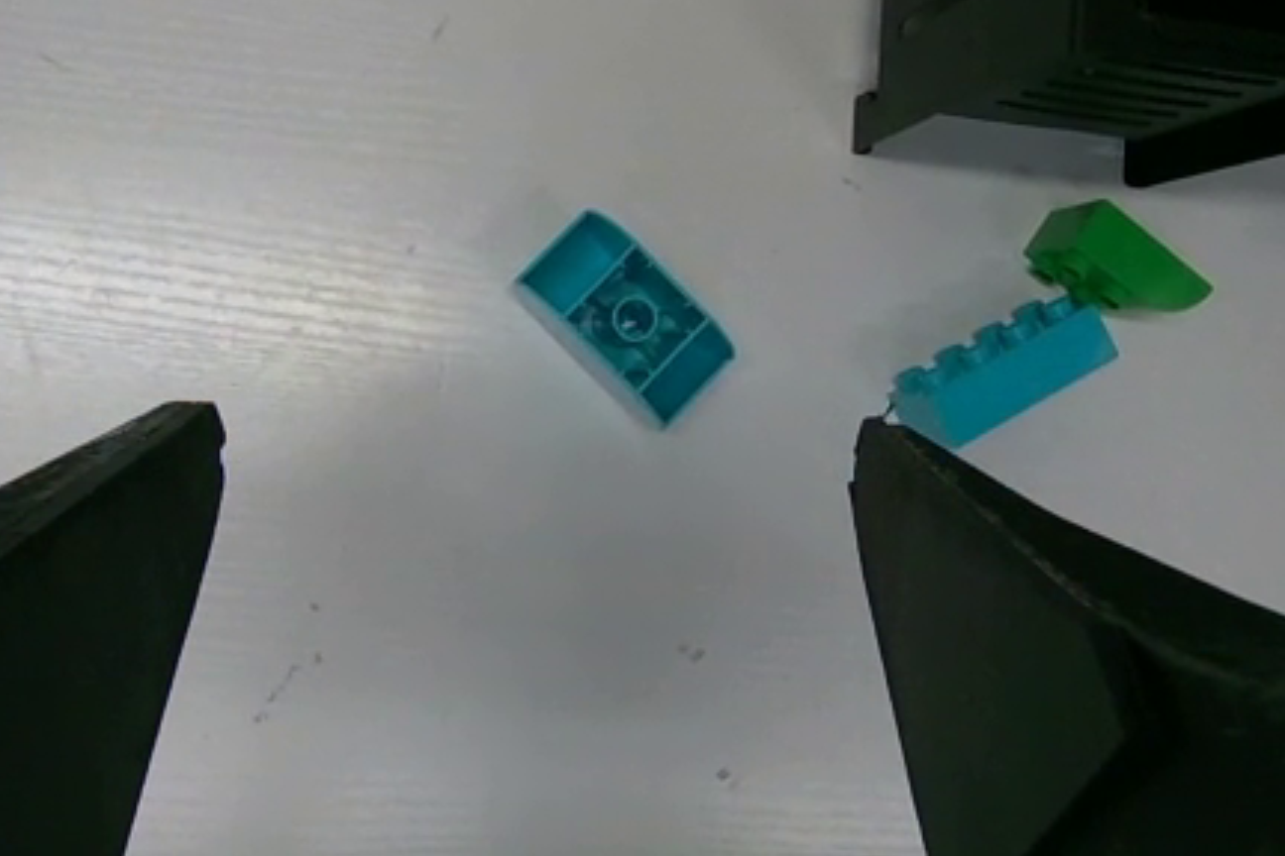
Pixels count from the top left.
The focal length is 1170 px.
Q1. Is the green wedge more than 10 millimetres wide from edge to edge?
A1. yes

Q2. To move the teal-blue brick @ [626, 316] onto the spot where the green wedge @ [1116, 260] is, which way and how far in camera left/right, up/down and forward/back?
A2. right 156 millimetres; up 18 millimetres; forward 24 millimetres

Q3. answer left or right: which way must the longer teal brick @ [1003, 373] move to be horizontally centred in the image?
A3. left

